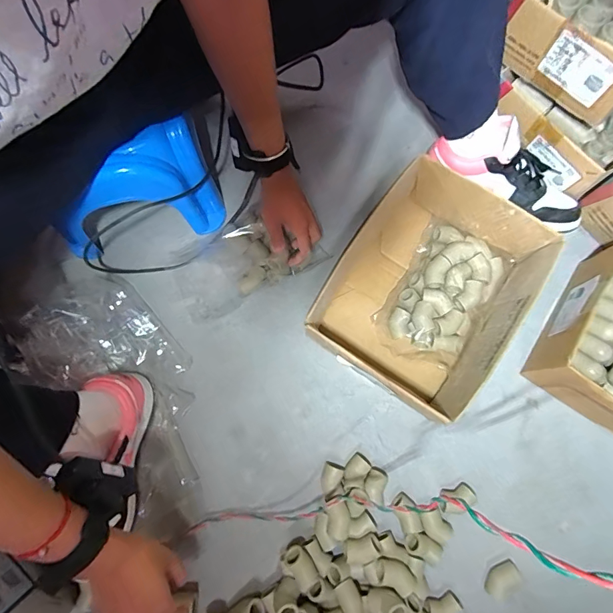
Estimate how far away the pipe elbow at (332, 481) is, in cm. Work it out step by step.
Endpoints: (334, 462), (326, 500)
Physical size ≈ 5.3 cm
Size in pixels = sqrt((334 - 326)^2 + (500 - 462)^2) = 39 px
Focal length ≈ 400 px
Distance from the camera = focal length * physical size / size in pixels = 400 * 5.3 / 39 = 54.4 cm
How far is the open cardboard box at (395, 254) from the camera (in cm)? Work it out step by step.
Endpoints: (495, 196), (373, 379)
Physical size ≈ 31.7 cm
Size in pixels = sqrt((495 - 373)^2 + (379 - 196)^2) = 220 px
Distance from the camera = focal length * physical size / size in pixels = 400 * 31.7 / 220 = 57.6 cm
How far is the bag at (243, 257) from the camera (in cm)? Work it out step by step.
Endpoints: (189, 314), (320, 244)
Physical size ≈ 23.2 cm
Size in pixels = sqrt((320 - 189)^2 + (314 - 244)^2) = 149 px
Distance from the camera = focal length * physical size / size in pixels = 400 * 23.2 / 149 = 62.3 cm
